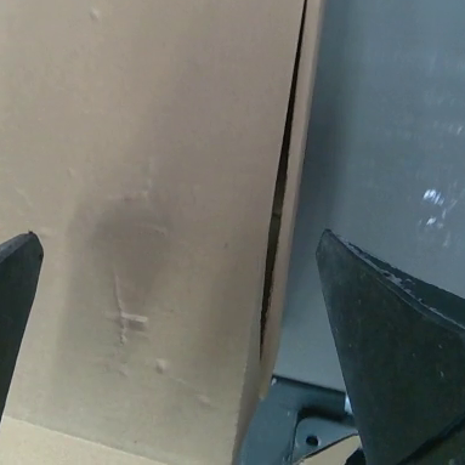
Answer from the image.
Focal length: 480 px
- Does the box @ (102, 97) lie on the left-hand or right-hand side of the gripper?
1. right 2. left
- 2.
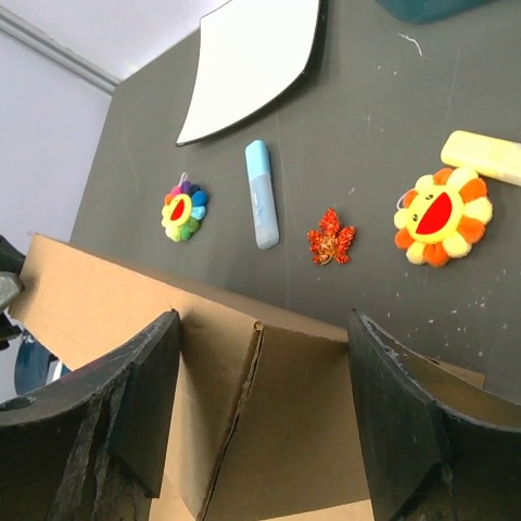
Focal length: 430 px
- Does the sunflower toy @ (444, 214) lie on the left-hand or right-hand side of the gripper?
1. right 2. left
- 1.
